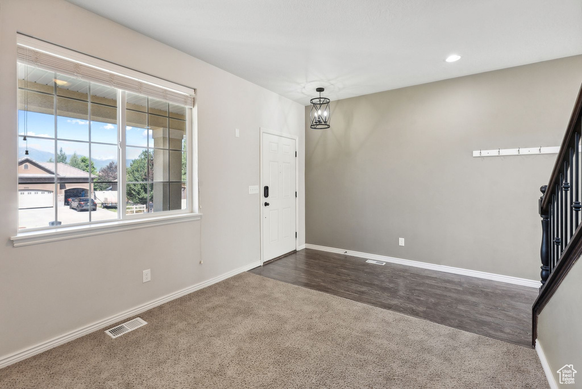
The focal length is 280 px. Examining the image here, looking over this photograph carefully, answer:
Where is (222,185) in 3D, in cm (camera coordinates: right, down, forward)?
(-87, -11, 360)

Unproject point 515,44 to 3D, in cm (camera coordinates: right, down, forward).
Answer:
(228, -152, 288)

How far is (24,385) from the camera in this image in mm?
1785

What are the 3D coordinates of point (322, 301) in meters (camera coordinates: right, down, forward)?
(0.33, 1.13, 2.99)

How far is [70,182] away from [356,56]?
306 centimetres

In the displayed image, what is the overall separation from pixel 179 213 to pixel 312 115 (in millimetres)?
2968

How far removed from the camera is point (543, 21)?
248 cm

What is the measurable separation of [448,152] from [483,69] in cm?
108

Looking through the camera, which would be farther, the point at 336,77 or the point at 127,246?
the point at 336,77

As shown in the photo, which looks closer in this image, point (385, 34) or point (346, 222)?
point (385, 34)

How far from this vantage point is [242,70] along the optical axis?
141 inches

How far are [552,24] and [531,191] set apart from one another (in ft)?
5.92

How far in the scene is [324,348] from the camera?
2160 millimetres

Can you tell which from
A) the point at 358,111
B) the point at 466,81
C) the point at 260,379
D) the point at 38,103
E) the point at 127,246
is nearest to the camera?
the point at 260,379

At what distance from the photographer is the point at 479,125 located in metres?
3.68

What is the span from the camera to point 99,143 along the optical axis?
2.55 meters

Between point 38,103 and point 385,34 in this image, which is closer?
point 38,103

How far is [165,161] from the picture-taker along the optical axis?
3076 millimetres

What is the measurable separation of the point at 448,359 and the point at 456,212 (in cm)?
235

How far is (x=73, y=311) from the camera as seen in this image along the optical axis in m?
2.30

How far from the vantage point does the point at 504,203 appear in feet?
11.6

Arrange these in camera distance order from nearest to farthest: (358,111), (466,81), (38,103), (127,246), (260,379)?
(260,379), (38,103), (127,246), (466,81), (358,111)

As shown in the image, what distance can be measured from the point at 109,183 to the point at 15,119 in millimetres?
804
